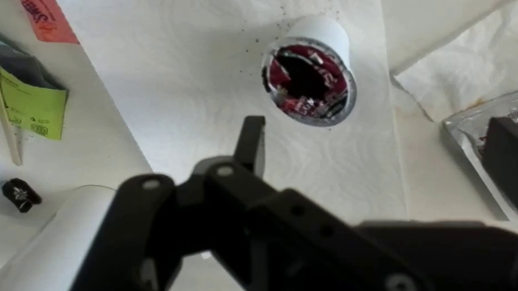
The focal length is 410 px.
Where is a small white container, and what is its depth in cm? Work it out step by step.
Pixel: (308, 79)
Edges: (263, 80), (350, 66)
Apparent size = √((350 − 263)² + (80 − 66)²) = 88 px
True size ≈ 4.4 cm
Depth = focal length × true size ÷ apparent size = 410 × 4.4 ÷ 88 = 20.5 cm
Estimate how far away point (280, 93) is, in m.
0.21
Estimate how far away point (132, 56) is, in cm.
26.0
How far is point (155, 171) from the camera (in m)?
0.32
